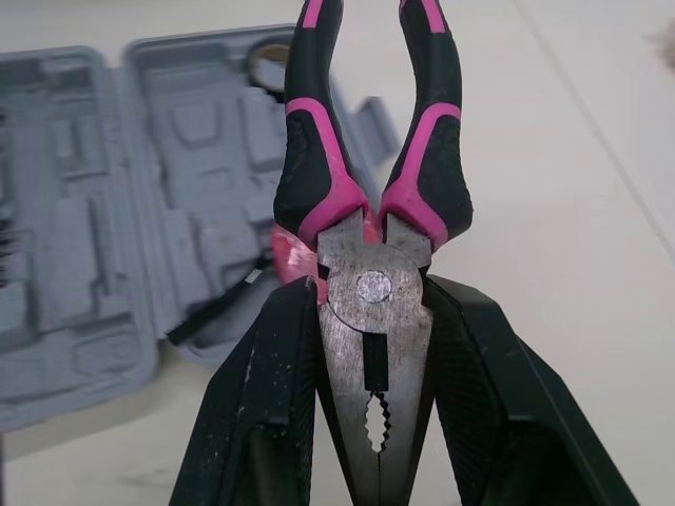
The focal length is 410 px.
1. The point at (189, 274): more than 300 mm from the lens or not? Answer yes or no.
No
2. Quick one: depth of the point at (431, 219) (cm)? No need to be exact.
9 cm
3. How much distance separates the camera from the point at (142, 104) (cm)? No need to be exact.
23 cm
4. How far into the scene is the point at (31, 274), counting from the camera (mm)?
192 mm
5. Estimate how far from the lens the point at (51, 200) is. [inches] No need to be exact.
8 in
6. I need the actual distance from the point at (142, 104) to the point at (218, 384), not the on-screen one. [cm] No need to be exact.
22 cm
